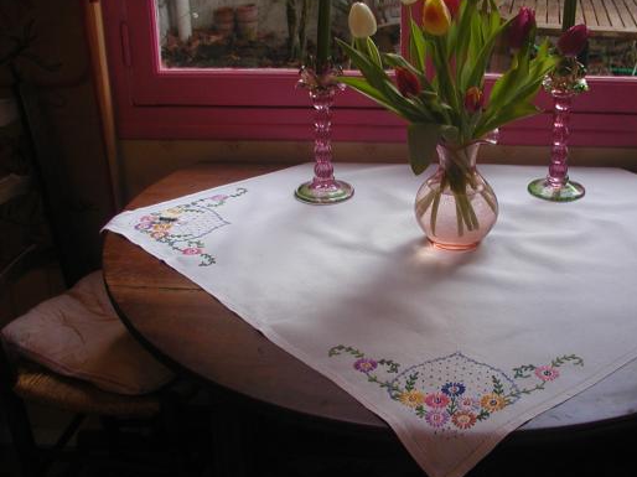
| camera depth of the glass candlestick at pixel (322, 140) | 2.1 metres |
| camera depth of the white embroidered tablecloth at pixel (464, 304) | 1.7 metres |
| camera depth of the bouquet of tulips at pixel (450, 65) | 1.8 metres |
